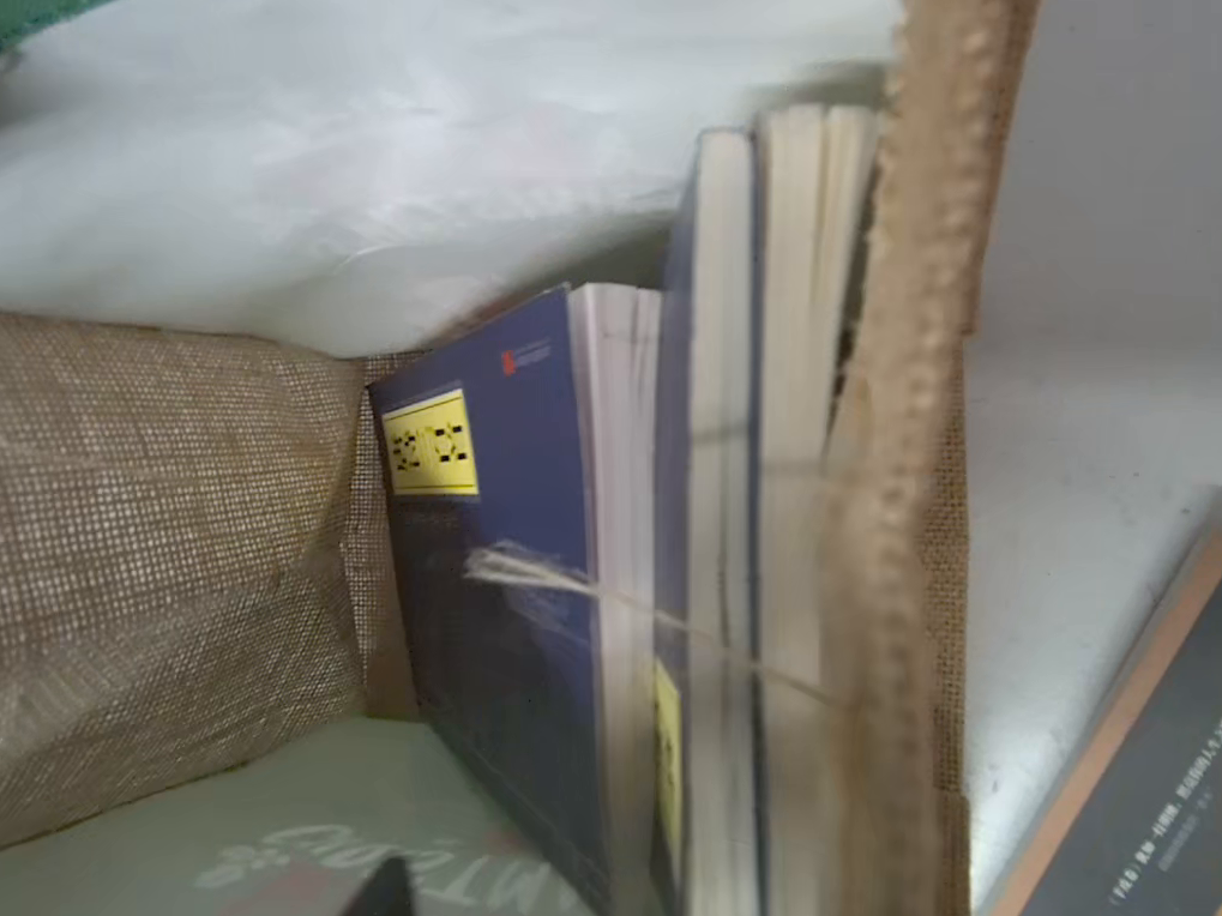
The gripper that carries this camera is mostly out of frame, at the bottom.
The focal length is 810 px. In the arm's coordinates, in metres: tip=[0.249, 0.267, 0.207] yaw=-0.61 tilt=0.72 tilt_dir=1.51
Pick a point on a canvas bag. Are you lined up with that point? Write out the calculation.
Canvas bag: at (64, 413)
Going straight down, the gripper lands at: (876, 676)
Gap right in the picture ≈ -0.187 m
Gap up in the picture ≈ 0.071 m
Picture right, in the arm's axes = (cos(yaw), sin(yaw)) = (cos(-0.61), sin(-0.61)) = (0.820, -0.573)
Picture up, in the arm's axes = (-sin(yaw), cos(yaw)) = (0.573, 0.820)
Move = gap right × picture right + gap up × picture up = -0.187 × (0.820, -0.573) + 0.071 × (0.573, 0.820) = (-0.113, 0.165) m
Goal = tip + move = (0.249, 0.267) + (-0.113, 0.165) = (0.136, 0.432) m
Length of the move = √((-0.113)² + 0.165²) = 0.200 m
Lined up (within 0.02 m)? 0.200 ≥ 0.02, so no
